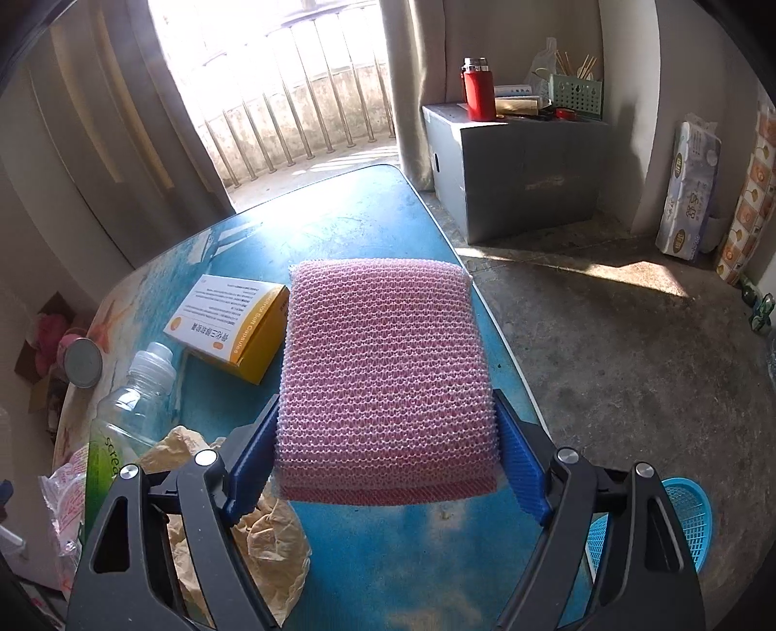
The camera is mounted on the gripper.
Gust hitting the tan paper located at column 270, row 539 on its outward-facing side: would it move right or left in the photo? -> Right.
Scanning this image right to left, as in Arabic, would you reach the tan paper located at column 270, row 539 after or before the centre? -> After.
